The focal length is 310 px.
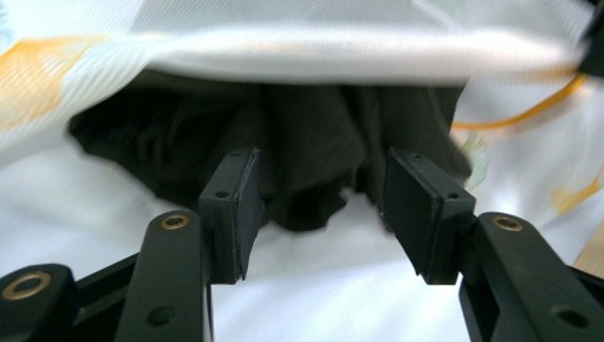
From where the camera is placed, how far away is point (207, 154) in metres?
0.136

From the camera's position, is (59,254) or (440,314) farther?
(440,314)

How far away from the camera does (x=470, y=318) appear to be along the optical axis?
0.064 meters

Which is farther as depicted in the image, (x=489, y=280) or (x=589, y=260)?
(x=589, y=260)

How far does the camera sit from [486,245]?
0.201 ft

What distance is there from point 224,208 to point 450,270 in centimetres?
5.6

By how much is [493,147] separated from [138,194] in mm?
252

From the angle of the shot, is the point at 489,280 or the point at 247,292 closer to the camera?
the point at 489,280

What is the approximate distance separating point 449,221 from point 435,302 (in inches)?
5.59

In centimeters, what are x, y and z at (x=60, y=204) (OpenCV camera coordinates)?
(-11.8, 1.7, 15.1)

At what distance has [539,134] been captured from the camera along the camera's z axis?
0.260 m

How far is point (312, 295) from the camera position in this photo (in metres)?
0.167

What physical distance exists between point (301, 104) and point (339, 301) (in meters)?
0.111

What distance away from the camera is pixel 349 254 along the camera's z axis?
0.181 metres

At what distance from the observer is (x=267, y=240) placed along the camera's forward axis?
17.3 centimetres

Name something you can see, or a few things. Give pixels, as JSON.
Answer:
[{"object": "lifted cloth", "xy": [321, 57]}]

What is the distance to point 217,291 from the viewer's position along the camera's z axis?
0.157 m

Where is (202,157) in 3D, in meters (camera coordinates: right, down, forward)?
(-0.043, -0.006, 0.136)
